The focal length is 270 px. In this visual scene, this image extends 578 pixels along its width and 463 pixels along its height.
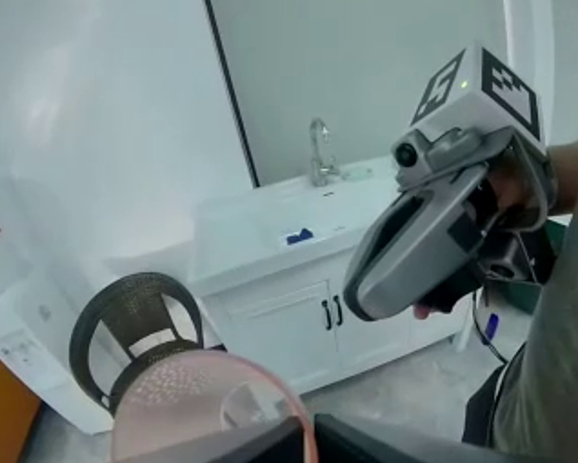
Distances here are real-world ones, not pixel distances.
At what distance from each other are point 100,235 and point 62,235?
181 millimetres

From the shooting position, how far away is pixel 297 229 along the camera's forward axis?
0.968m

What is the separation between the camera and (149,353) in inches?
40.97

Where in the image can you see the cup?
(195, 391)

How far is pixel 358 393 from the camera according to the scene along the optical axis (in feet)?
3.315

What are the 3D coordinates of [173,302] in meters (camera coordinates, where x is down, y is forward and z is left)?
(0.288, 1.093, 0.494)

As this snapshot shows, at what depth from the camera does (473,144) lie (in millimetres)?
137

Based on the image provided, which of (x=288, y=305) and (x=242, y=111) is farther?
(x=242, y=111)

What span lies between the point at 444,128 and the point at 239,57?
3.341 feet

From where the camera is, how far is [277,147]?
1094mm

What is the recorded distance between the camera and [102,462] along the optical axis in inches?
35.58

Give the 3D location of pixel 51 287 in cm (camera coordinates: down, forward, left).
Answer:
(20.1, 97.6, 103.4)

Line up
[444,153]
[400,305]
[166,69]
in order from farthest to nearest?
[166,69] > [444,153] > [400,305]

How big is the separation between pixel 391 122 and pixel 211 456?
51.74 inches

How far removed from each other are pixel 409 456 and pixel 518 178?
0.158m

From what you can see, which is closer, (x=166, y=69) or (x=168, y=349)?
(x=166, y=69)

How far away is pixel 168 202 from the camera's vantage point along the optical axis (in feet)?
3.430

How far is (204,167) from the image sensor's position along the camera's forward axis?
40.42 inches
